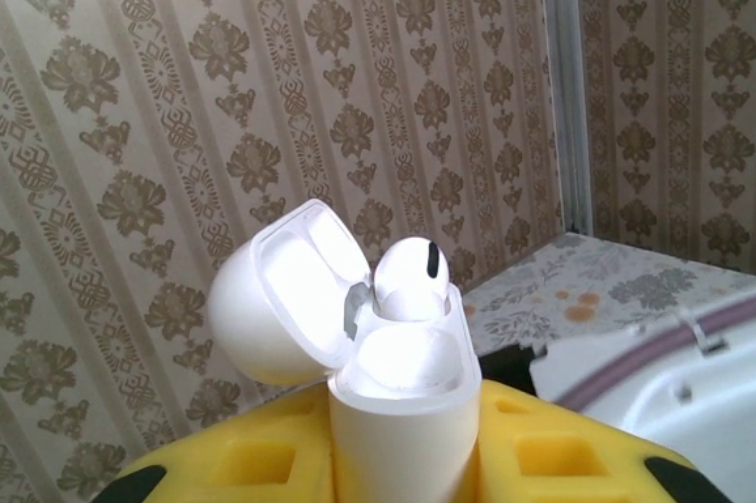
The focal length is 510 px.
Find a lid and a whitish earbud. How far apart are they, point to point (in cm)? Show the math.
Lid: pixel (289, 292), depth ≈ 6.8 cm
Whitish earbud: pixel (411, 272), depth ≈ 9.4 cm
Gap in the image plane ≈ 1.7 cm
Depth gap = 9.4 − 6.8 = 2.6 cm
Straight-line distance = √(gap in the image plane² + depth gap²) = √(1.7² + 2.6²) = 3.1 cm
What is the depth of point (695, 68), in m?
0.724
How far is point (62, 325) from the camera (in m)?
0.528
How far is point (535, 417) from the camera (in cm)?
7.5
